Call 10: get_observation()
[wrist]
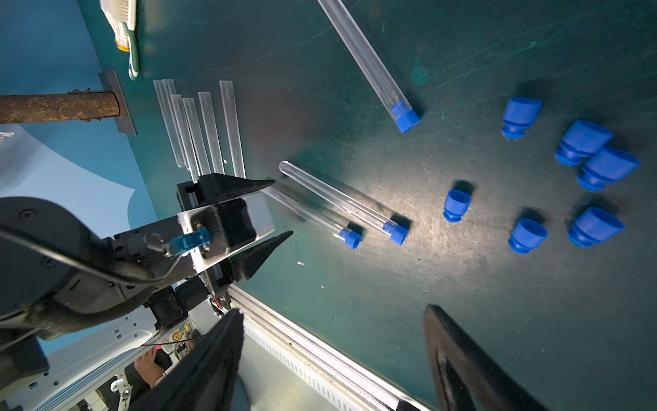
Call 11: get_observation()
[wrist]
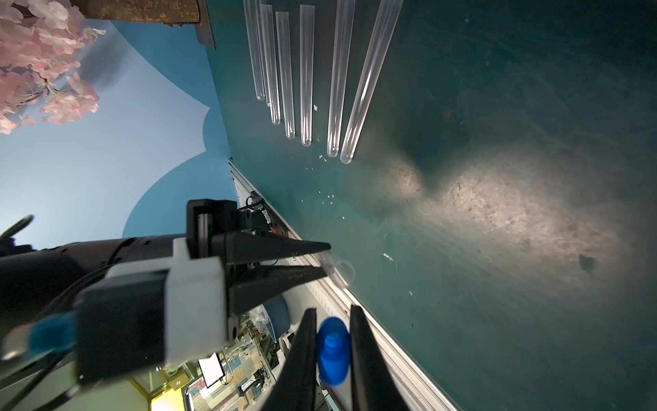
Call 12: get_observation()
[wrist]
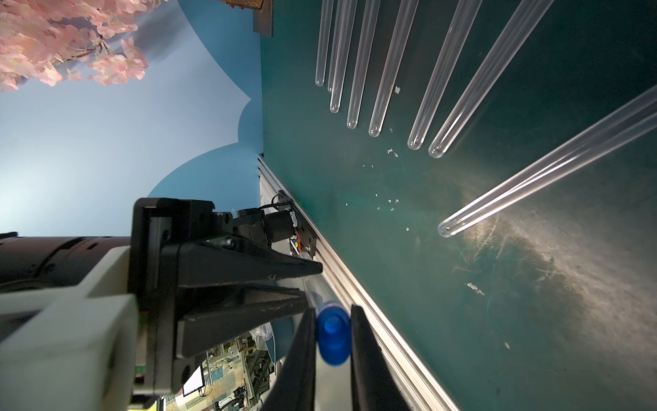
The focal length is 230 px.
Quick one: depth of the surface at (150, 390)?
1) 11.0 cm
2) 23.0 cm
1
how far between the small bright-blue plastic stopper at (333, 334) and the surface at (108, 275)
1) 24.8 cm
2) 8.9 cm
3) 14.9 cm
2
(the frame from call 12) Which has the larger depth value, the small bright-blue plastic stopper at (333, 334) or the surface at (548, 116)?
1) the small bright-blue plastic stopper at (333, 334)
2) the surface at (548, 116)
2
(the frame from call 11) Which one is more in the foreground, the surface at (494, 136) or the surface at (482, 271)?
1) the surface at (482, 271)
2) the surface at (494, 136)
2
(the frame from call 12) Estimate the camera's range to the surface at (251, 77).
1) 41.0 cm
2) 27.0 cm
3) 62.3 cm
3
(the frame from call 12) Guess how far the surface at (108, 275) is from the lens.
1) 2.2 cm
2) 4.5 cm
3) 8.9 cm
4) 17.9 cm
3
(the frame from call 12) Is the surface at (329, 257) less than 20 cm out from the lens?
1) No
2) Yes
1
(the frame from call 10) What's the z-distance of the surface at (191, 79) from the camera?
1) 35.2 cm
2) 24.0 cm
1
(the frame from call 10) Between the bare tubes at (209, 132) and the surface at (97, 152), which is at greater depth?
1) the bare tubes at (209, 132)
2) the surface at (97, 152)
2
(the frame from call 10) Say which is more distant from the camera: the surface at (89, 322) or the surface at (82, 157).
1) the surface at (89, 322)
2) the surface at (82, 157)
2
